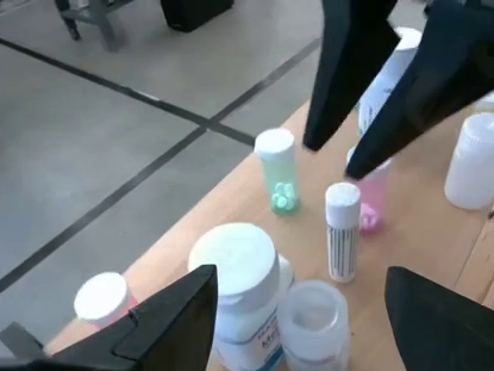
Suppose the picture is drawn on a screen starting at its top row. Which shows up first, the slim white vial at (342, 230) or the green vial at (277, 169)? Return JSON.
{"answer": "the green vial"}
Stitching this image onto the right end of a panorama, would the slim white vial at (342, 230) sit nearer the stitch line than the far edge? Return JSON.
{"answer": "no"}
